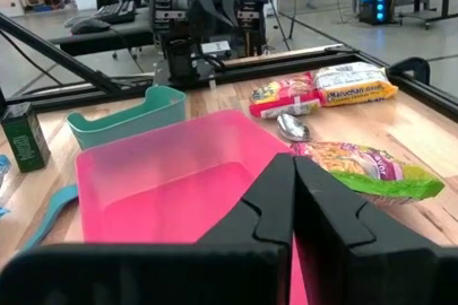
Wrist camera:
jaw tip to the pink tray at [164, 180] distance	35.7 centimetres.
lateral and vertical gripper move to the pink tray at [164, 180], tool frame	Left by 12.4 centimetres, down by 17.7 centimetres.
